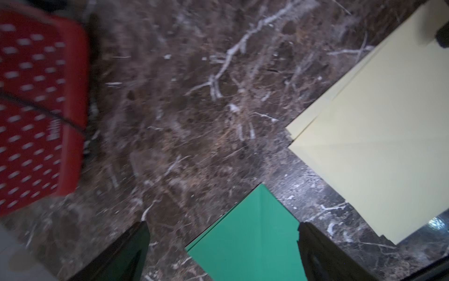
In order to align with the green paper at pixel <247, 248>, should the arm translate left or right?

right

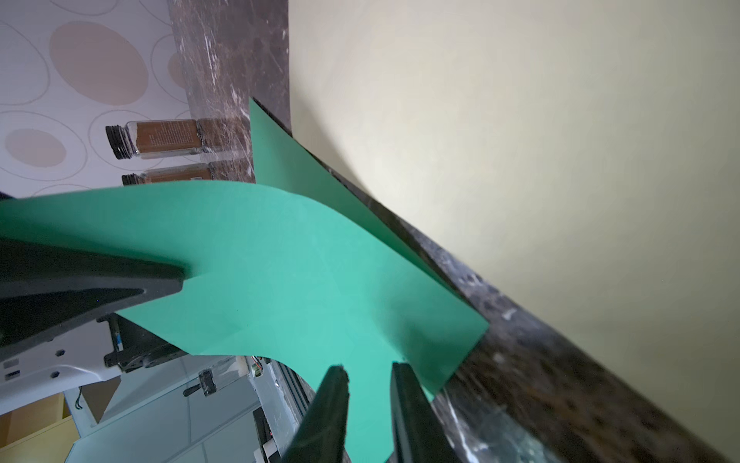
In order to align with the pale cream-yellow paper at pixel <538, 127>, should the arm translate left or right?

right

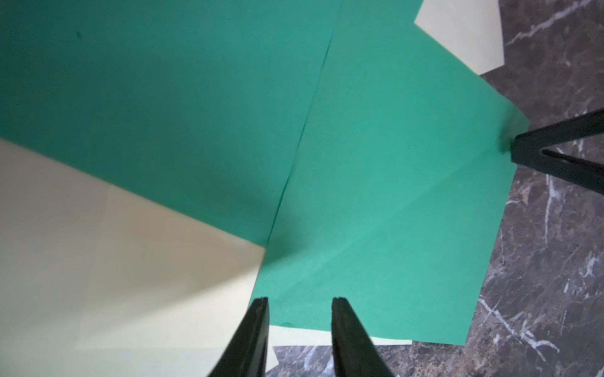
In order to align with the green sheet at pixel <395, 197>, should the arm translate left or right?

right

